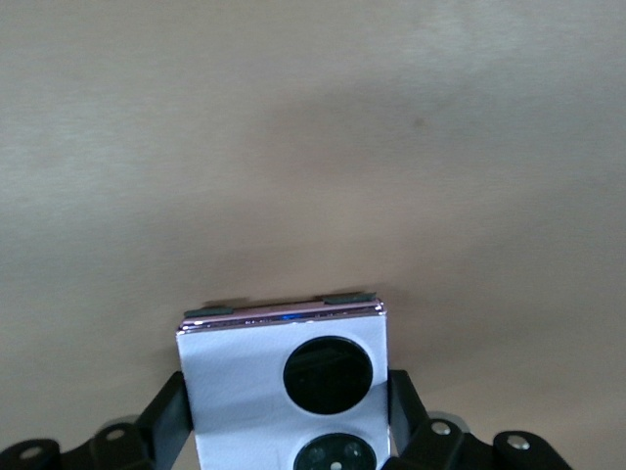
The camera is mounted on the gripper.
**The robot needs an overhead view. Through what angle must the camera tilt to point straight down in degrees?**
14

